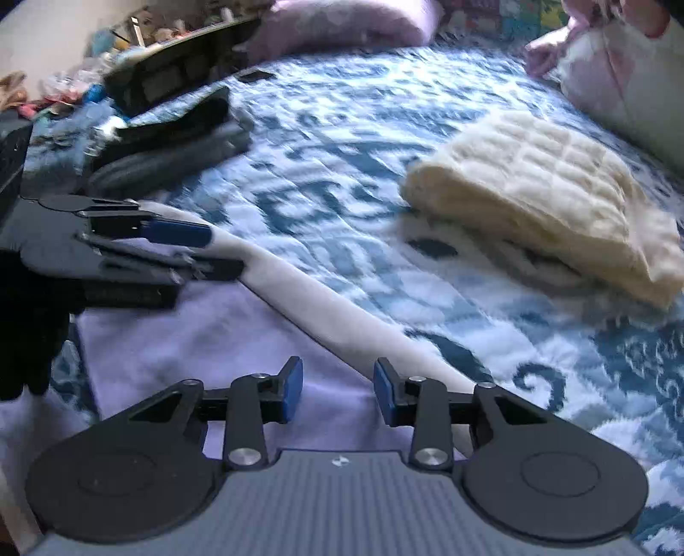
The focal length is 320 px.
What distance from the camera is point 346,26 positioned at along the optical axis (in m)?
0.773

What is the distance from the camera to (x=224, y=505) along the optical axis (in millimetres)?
42

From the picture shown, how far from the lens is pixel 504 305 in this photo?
0.648 ft

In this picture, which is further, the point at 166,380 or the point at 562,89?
the point at 562,89

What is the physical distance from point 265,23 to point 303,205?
46.82 inches

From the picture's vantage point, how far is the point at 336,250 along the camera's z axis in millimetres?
245

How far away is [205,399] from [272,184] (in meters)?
0.272

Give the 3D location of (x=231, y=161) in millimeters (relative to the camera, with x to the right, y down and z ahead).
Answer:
(-136, -162, 365)

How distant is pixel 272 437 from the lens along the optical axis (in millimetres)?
147

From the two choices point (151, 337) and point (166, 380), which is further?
point (151, 337)

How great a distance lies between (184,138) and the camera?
0.339 metres

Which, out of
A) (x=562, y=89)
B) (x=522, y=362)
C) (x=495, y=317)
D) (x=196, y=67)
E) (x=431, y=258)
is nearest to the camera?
(x=522, y=362)

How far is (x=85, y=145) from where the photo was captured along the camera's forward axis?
1.072 ft

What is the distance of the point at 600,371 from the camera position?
154 millimetres

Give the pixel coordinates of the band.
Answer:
(325, 308)

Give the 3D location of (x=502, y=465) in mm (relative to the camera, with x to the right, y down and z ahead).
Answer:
(33, 35, 50)

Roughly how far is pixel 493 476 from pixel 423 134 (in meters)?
0.394
